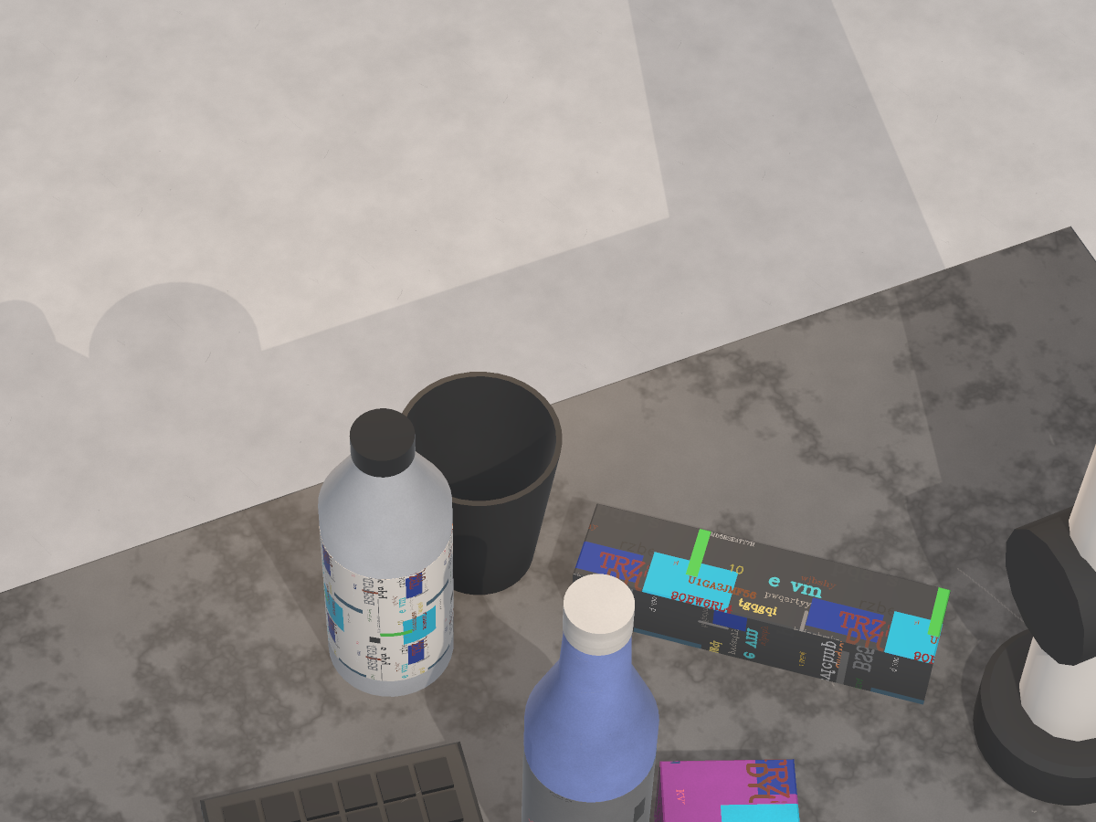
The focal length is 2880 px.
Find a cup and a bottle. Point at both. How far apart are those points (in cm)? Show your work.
Cup: at (490, 461), depth ≈ 148.9 cm
Bottle: at (387, 560), depth ≈ 134.7 cm
Gap across the image ≈ 6.3 cm
Depth gap = 148.9 - 134.7 = 14.2 cm
Straight-line distance = √(gap across the image² + depth gap²) = √(6.3² + 14.2²) = 15.5 cm
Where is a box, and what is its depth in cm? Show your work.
Position in the image: (770, 603)
Edge pixels: (579, 557), (936, 647)
Size in pixels = √((936 - 579)² + (647 - 557)²) = 368 px
Real size ≈ 18.4 cm
Depth = focal length · real size / size in pixels = 2880 · 18.4 / 368 = 144.0 cm
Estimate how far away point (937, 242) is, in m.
2.431
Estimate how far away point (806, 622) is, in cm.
143.0
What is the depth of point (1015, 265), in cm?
162.3
